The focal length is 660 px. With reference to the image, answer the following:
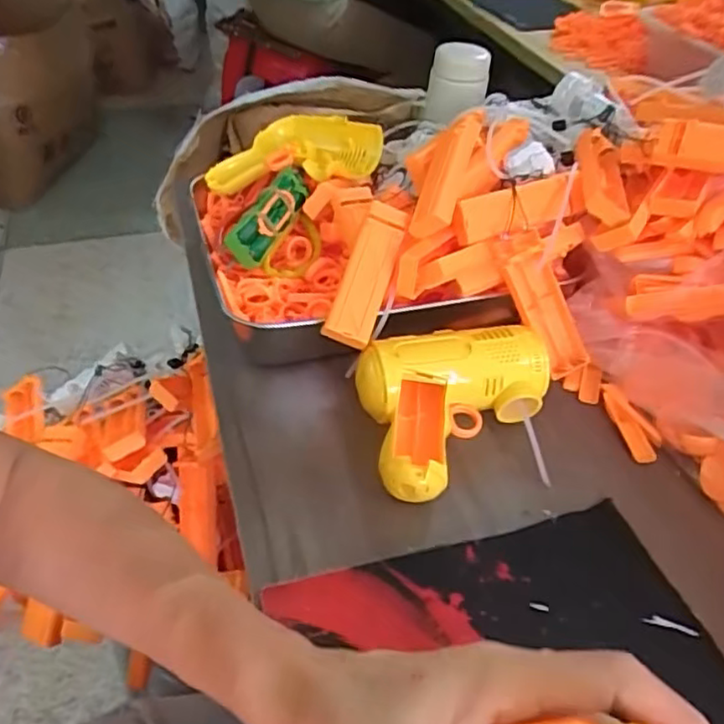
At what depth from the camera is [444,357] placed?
1.477 ft

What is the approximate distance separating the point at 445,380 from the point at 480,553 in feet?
0.382

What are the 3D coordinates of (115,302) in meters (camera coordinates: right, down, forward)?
(-0.677, -0.164, 1.815)

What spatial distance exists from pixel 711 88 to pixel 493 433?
0.341 m

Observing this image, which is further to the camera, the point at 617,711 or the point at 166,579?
the point at 166,579

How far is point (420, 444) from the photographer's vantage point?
0.448 metres

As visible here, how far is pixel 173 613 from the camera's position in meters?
0.265

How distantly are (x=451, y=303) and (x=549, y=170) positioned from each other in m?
0.133

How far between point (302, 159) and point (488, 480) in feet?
1.067

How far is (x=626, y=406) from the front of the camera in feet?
1.600

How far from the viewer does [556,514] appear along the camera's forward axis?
0.421 meters

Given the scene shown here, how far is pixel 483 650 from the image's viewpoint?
0.217 metres

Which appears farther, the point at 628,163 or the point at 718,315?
the point at 628,163

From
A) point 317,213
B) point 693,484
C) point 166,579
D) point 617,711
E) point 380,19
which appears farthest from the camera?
point 380,19

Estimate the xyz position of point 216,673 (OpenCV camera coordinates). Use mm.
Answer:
(-54, 116, 247)

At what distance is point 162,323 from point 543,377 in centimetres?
142.0

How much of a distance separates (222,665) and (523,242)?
35.6cm

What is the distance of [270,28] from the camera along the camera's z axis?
2.016 m

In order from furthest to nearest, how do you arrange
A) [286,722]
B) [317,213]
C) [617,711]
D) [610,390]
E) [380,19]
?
[380,19] → [317,213] → [610,390] → [286,722] → [617,711]

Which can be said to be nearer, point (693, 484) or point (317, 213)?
point (693, 484)

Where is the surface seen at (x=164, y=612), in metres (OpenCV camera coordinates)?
(-0.080, 0.101, 0.267)

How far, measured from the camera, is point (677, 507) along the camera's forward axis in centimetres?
43.5

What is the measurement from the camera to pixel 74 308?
1.790m
